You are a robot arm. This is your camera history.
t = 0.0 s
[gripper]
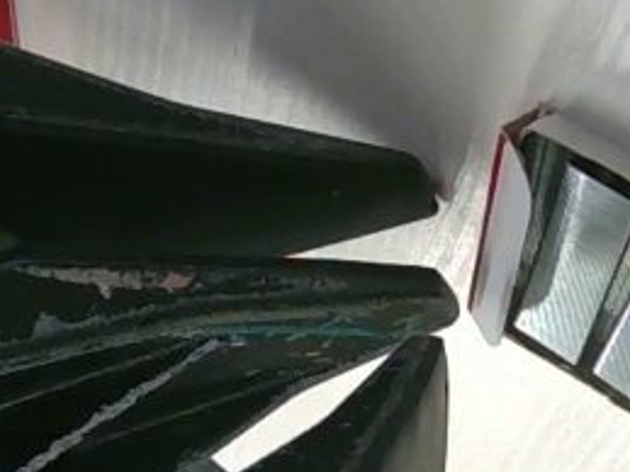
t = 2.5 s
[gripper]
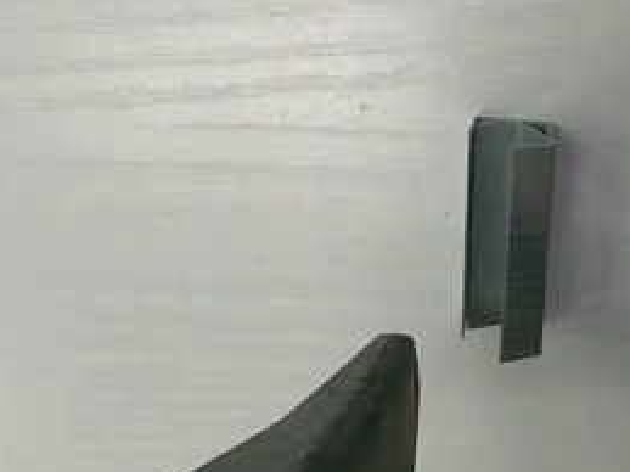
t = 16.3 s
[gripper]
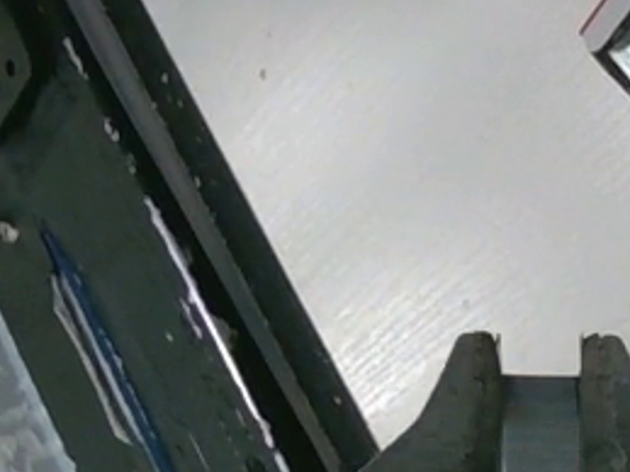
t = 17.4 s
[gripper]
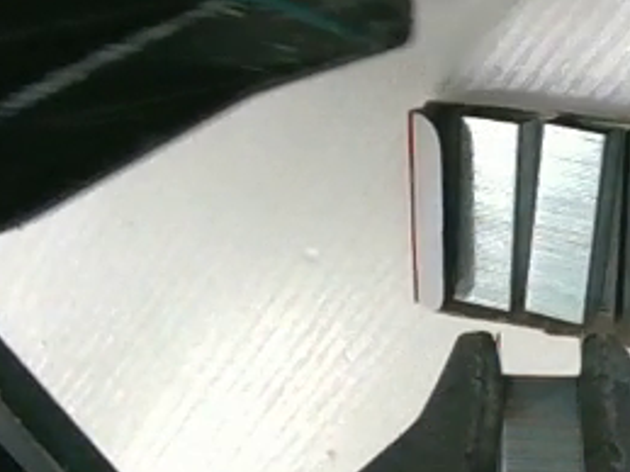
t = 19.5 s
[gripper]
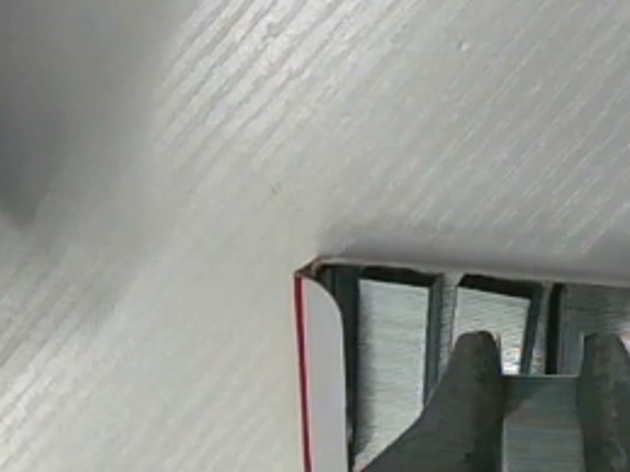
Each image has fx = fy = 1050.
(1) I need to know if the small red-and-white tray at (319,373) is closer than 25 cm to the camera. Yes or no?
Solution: yes
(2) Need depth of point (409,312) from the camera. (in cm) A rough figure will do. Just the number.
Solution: 17
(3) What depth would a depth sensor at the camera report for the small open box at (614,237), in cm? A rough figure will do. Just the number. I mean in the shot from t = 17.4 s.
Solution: 18
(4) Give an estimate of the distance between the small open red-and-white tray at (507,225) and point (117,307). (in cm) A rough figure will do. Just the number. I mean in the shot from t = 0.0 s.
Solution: 6
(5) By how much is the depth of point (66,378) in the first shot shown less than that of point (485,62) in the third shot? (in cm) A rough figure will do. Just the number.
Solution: 12
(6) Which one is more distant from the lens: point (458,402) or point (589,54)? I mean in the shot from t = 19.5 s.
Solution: point (589,54)
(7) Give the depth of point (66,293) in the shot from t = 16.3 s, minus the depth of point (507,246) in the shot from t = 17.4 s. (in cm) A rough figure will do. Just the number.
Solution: 23
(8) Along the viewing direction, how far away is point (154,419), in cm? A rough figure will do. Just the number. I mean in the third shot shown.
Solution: 40
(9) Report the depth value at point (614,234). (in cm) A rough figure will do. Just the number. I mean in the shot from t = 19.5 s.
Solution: 16
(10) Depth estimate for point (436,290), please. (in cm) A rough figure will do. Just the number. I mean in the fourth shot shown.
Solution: 20
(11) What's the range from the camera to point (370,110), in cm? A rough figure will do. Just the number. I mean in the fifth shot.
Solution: 17
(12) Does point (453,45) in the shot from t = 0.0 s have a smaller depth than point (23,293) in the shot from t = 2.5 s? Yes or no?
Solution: yes
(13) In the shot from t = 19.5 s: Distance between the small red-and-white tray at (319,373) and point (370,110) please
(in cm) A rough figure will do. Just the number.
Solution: 5
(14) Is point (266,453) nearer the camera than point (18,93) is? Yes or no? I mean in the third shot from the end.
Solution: yes
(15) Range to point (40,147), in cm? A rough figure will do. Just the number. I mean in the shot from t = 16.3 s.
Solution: 43
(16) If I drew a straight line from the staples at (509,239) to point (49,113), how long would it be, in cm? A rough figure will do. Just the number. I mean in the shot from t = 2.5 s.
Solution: 8
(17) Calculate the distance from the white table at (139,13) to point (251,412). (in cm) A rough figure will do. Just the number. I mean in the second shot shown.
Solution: 7
